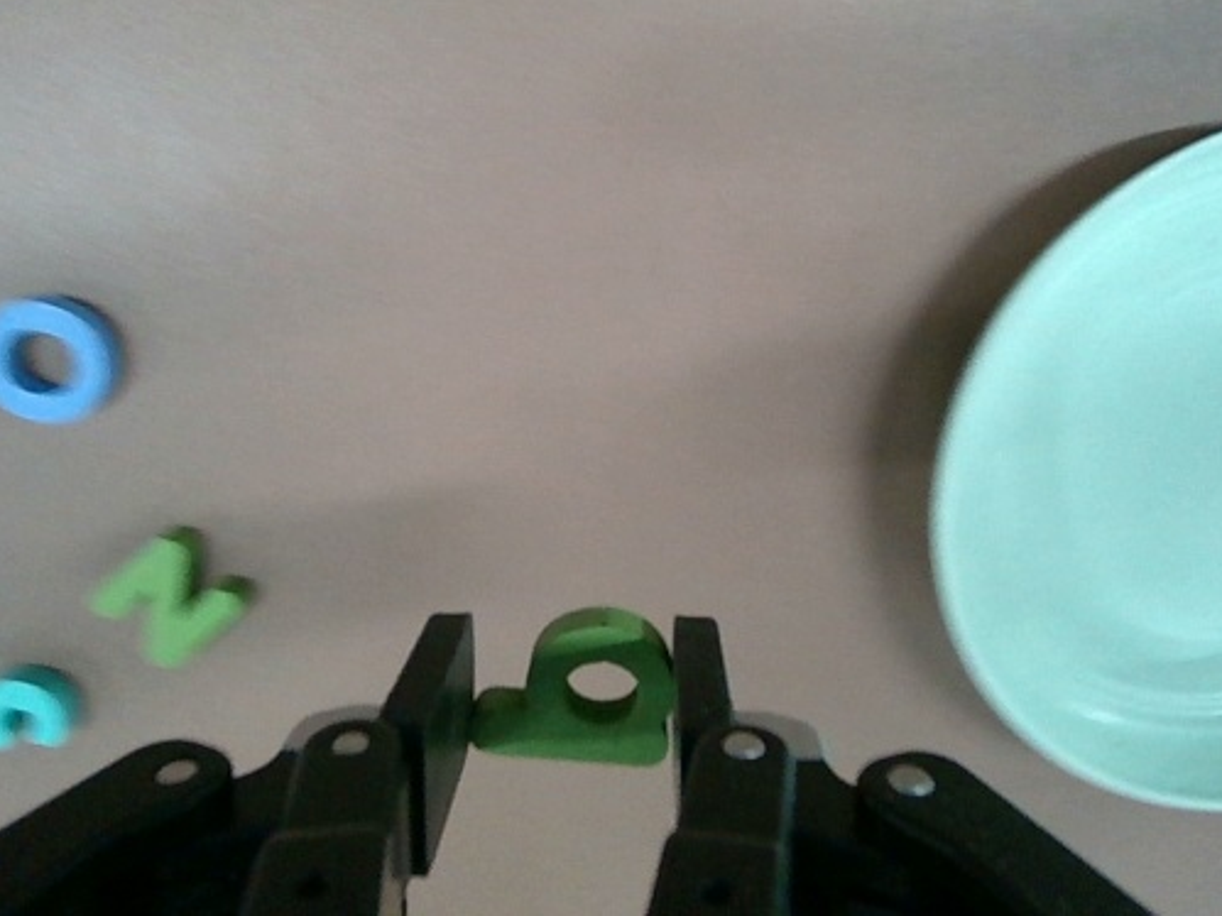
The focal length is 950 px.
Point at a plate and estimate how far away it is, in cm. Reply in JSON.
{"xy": [1169, 486], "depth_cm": 27.2}
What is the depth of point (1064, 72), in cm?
24.9
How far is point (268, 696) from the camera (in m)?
0.279
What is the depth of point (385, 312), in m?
0.255
